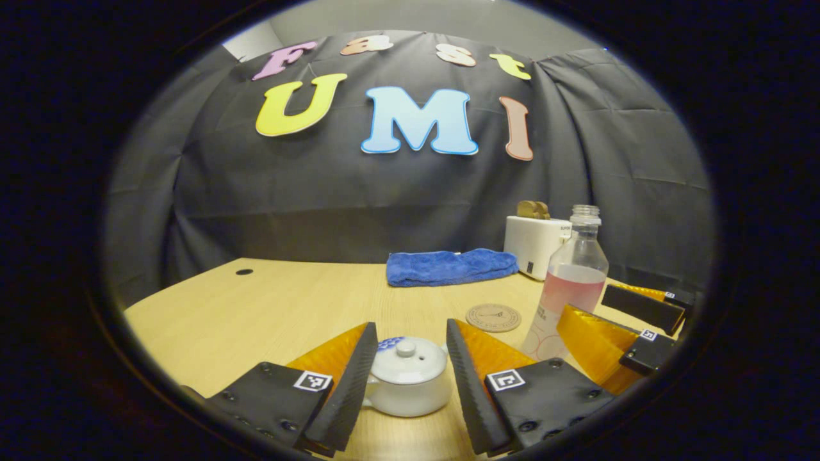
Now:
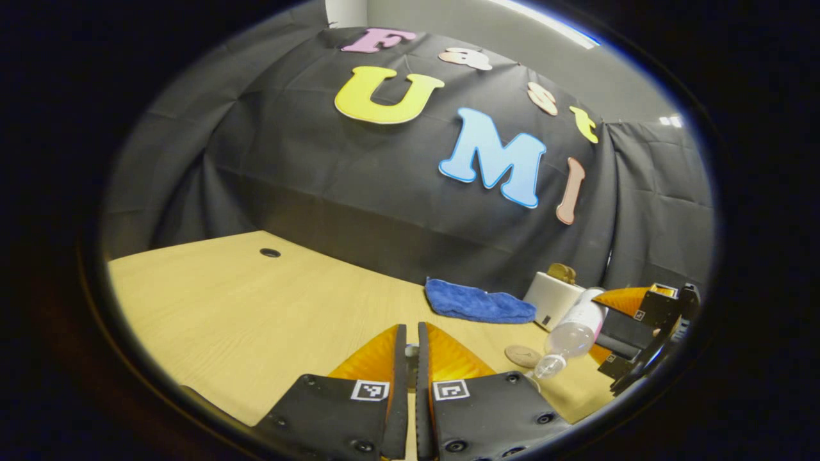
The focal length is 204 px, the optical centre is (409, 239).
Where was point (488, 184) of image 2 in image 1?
[416, 146]
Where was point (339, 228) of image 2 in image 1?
[295, 233]
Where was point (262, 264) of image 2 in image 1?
[237, 282]
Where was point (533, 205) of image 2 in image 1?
[473, 150]
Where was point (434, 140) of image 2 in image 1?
[352, 126]
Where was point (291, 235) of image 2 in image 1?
[264, 254]
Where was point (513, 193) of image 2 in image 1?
[446, 146]
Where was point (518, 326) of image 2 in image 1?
[496, 281]
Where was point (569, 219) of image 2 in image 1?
[525, 154]
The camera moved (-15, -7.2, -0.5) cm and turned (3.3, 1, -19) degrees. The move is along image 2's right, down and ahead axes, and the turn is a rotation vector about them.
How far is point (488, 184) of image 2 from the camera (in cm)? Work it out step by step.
In image 1: (416, 146)
Lens distortion: too large to triangulate
Depth ~ 63.9 cm
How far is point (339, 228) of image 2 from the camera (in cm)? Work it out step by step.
In image 1: (295, 233)
Lens distortion: too large to triangulate
Depth ~ 61.9 cm
